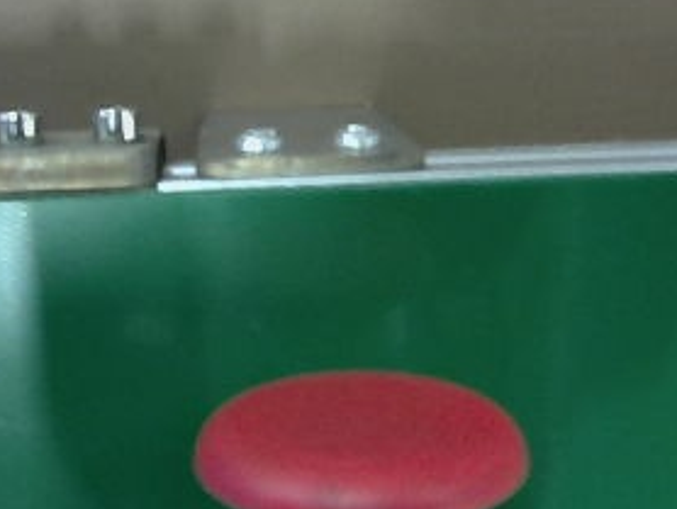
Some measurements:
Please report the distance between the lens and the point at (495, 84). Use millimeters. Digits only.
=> 231
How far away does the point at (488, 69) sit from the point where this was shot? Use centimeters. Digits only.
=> 23.1
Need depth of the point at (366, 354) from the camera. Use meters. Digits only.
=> 0.170
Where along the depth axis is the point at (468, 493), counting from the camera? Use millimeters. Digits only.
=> 137
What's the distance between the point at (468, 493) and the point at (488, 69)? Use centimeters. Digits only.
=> 11.6
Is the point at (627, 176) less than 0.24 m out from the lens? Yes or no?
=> Yes.
